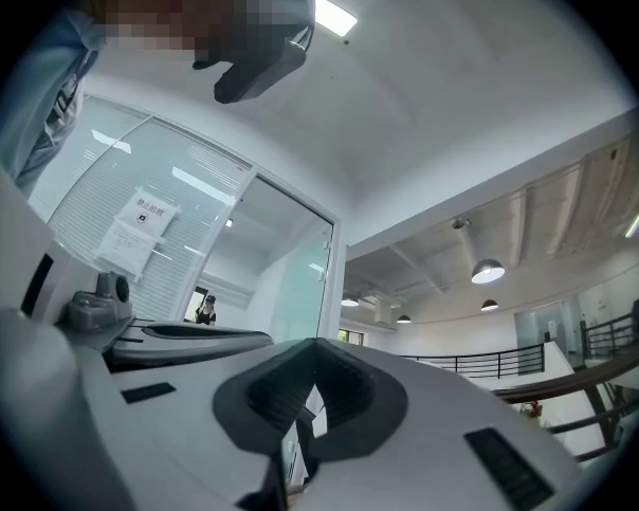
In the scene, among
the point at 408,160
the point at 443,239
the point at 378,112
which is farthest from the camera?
the point at 443,239

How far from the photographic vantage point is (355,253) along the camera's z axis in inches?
61.79

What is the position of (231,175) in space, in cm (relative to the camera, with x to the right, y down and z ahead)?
(-64.8, -59.0, 101.8)

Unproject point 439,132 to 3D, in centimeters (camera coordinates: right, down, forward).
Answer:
(118.3, -122.3, 112.0)

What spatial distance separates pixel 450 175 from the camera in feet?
2.98

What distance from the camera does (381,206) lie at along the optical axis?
4.631 ft

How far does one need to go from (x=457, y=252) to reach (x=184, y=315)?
15.351 feet

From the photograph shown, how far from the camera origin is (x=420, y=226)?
43.82 inches

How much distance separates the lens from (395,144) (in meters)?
1.64

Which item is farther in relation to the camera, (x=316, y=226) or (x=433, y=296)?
(x=433, y=296)

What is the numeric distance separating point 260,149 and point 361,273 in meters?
3.94

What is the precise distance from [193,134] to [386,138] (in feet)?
7.10

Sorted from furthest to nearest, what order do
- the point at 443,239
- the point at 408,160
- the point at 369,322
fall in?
the point at 369,322 → the point at 443,239 → the point at 408,160

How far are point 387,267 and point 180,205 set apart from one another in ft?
13.81

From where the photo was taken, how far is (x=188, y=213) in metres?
0.78

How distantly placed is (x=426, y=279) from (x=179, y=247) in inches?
198.04

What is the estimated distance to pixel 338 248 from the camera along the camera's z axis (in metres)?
1.43

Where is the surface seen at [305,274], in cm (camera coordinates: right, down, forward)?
(-12.9, 17.2, 143.1)

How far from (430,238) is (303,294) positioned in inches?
122.82

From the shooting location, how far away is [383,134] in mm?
1737

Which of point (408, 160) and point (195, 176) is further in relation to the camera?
point (408, 160)

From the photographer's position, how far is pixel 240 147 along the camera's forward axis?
1129 mm
